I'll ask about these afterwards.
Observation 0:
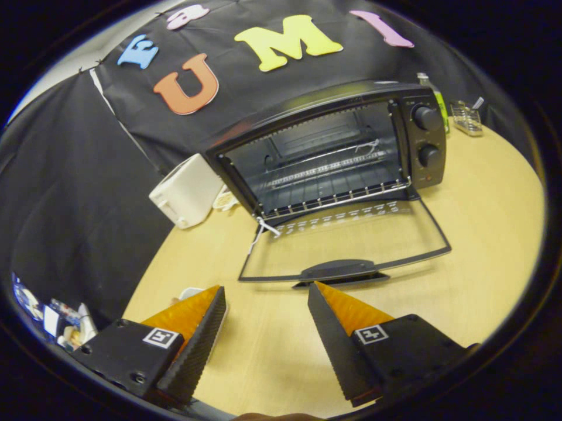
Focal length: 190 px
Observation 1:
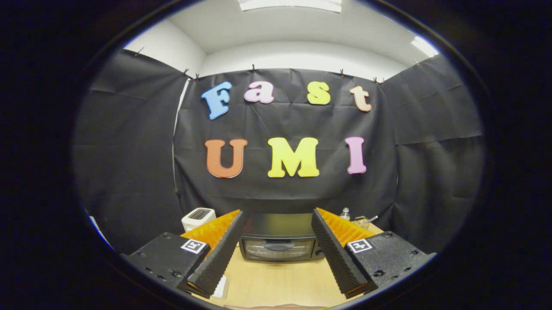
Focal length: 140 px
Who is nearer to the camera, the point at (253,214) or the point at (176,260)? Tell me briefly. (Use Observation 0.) That's the point at (253,214).
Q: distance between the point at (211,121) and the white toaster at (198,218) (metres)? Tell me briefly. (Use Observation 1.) Best guess: 0.791 m.
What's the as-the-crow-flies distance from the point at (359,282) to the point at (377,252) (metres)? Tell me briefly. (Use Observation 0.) It comes to 0.053 m.
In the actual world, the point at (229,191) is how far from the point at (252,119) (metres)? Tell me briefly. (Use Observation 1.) They're about 0.615 m apart.
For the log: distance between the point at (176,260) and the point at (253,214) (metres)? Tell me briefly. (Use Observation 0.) I get 0.269 m.
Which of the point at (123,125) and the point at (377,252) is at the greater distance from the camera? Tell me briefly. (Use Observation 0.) Looks like the point at (123,125).
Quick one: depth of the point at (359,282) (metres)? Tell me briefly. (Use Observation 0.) 0.200 m.
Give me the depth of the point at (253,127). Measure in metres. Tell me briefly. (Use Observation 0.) Roughly 0.215 m.
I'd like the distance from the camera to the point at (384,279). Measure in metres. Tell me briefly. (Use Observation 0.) 0.193 m, roughly.
